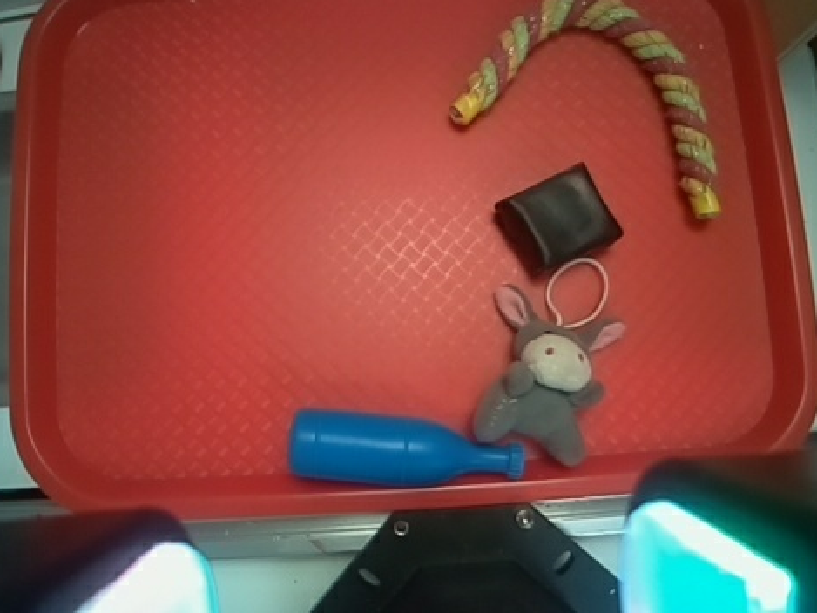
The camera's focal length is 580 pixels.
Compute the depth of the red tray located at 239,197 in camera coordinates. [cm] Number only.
30.1

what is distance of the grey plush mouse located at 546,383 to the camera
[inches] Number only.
10.4

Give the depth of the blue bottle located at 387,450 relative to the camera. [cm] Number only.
26.9

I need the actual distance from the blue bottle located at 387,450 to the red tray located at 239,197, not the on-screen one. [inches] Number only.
6.0

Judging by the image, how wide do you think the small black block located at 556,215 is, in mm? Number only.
49

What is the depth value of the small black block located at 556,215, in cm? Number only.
28.2

